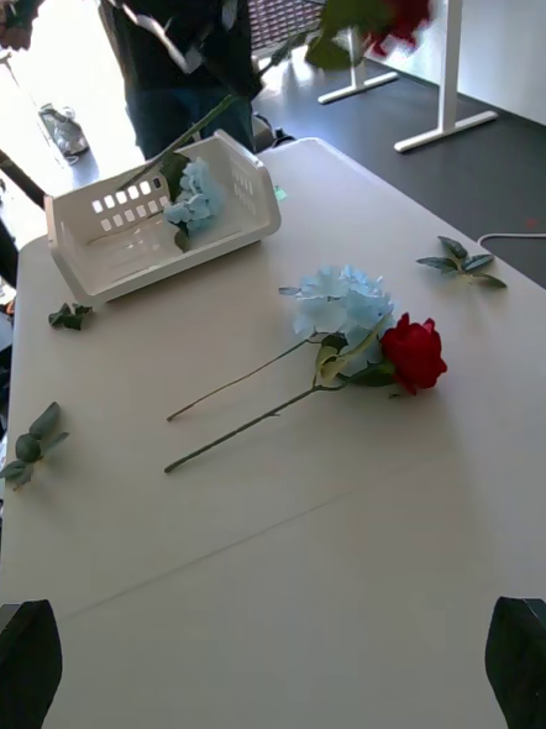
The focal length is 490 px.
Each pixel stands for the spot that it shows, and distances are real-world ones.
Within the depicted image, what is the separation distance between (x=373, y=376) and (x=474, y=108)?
2.943 metres

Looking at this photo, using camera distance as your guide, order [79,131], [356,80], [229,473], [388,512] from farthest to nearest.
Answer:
[79,131] > [356,80] > [229,473] > [388,512]

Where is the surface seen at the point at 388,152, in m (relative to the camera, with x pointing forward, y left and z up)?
(2.735, -0.643, 1.182)

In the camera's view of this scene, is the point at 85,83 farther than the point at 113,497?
Yes

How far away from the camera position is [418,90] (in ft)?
10.727

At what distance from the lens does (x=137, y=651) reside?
41.7 centimetres

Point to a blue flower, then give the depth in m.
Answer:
(194, 202), 0.864 m

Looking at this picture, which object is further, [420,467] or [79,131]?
[79,131]

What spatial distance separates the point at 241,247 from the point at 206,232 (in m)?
0.087

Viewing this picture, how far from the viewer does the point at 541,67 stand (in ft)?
7.813

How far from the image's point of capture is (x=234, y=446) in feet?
1.825

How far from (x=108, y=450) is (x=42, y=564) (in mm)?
145

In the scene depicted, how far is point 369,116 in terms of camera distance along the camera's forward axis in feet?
10.298

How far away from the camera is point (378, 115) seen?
3.120 metres

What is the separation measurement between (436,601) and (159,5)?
21.06 inches

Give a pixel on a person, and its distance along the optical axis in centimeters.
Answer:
[157,74], 120.8 centimeters

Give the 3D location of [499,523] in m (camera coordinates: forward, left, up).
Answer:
(0.437, -0.204, -0.143)

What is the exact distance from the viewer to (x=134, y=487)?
0.542 meters

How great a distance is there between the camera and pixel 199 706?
1.243 feet
